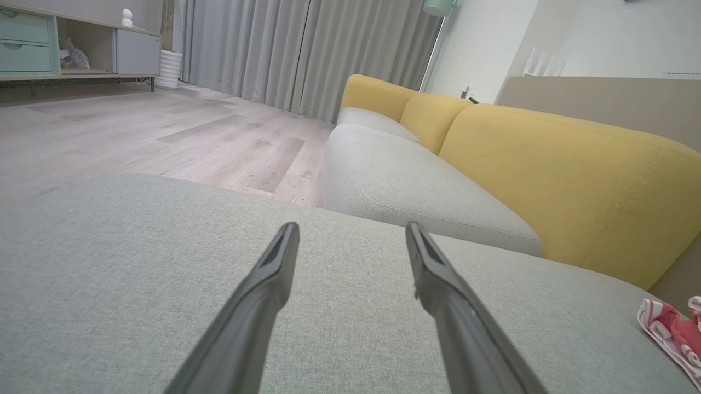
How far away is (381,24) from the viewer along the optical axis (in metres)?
3.143

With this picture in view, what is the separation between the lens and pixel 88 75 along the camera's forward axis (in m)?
1.677

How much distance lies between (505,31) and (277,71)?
252.4 centimetres

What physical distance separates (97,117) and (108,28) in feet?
2.669

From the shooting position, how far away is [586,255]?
2.197 ft

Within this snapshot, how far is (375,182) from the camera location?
700 millimetres

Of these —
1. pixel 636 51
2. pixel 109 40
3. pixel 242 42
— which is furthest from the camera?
pixel 242 42

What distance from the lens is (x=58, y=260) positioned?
207mm

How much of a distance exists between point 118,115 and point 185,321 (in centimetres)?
203.2

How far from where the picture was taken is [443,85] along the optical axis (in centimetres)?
267.7

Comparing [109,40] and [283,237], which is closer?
[283,237]

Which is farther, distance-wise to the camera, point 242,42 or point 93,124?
point 242,42

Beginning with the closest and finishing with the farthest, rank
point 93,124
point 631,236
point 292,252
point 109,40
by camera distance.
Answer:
point 292,252, point 631,236, point 93,124, point 109,40

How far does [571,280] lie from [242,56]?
3794mm

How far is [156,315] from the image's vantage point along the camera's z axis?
0.187 m

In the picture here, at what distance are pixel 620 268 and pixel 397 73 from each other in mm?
3307

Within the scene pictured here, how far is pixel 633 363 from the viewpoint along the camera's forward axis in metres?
0.271

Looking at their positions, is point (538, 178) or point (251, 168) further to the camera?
point (251, 168)

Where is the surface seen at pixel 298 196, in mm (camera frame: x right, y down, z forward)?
(-250, -61, 1296)

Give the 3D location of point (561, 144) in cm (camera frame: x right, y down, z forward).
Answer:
(65.0, -20.0, 80.8)

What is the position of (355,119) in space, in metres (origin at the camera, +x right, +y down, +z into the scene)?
(0.033, -0.636, 1.891)

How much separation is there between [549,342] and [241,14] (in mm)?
3939

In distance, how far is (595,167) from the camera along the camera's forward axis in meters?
0.681
